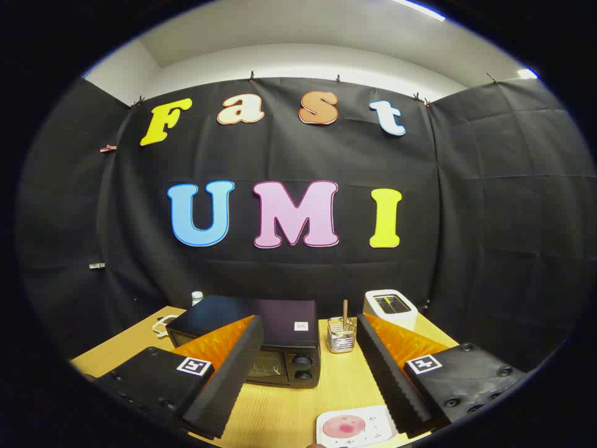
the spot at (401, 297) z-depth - 54.5 cm
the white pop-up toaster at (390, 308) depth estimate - 47.7 cm
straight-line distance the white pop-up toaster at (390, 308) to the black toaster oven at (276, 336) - 33.3 cm
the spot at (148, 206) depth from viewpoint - 82.6 cm
